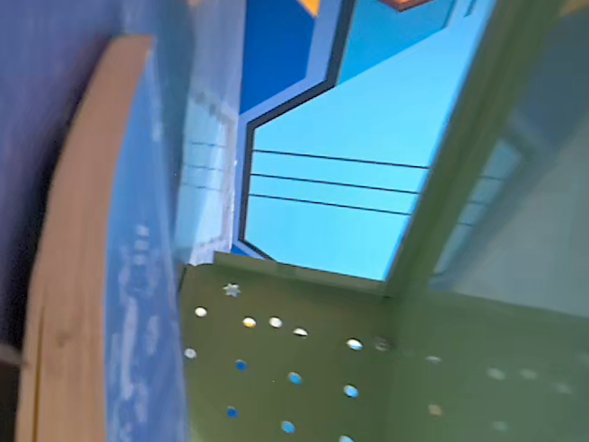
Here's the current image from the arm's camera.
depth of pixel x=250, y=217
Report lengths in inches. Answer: The camera is separated from pixel x=250, y=217 by 29.5 in.
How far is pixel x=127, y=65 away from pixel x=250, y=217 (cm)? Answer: The distance from pixel x=127, y=65 to pixel x=250, y=217 is 63.8 cm.
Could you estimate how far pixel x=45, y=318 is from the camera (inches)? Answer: Looking through the camera, pixel x=45, y=318 is about 3.0 in away.
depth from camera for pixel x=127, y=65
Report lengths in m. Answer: The distance from the camera to pixel x=127, y=65 is 0.114 m.
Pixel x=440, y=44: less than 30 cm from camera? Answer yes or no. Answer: no
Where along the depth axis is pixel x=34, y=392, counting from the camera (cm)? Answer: The camera is separated from pixel x=34, y=392 by 7.2 cm.
